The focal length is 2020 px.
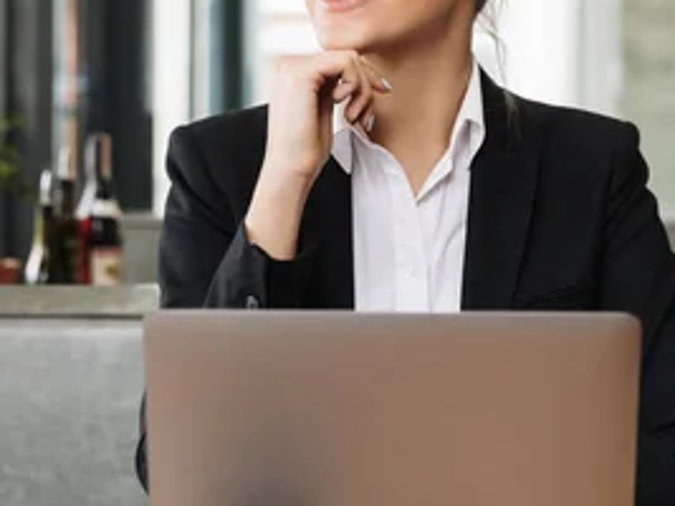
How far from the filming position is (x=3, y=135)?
16.2 feet

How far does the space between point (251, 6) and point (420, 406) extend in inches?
246

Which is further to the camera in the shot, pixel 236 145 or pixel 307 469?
pixel 236 145

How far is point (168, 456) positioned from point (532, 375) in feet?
0.73

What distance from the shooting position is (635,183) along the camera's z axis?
6.34 feet

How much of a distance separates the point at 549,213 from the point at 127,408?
55 cm

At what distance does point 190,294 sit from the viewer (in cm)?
184

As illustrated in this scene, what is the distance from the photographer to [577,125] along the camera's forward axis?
1.97 metres

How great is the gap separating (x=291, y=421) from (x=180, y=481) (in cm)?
8

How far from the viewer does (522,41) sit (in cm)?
642

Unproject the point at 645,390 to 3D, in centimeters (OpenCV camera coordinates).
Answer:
(27, 12, 175)

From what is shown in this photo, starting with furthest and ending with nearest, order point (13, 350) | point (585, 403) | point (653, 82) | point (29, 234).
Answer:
point (653, 82)
point (29, 234)
point (13, 350)
point (585, 403)

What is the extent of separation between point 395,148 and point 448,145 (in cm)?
5

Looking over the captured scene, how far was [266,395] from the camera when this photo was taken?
3.89ft

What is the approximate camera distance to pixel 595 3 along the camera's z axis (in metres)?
6.48

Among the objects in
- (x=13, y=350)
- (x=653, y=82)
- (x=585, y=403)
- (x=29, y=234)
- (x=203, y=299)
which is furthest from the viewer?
(x=653, y=82)

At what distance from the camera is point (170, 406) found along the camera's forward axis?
120 centimetres

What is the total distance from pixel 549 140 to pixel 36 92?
11.4 feet

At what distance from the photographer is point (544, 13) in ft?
21.0

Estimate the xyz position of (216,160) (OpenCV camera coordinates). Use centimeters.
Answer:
(-11, -9, 190)

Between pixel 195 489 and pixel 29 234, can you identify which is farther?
pixel 29 234

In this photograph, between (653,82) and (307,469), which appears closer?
(307,469)

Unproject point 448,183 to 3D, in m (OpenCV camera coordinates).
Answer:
(0.11, -0.07, 1.94)
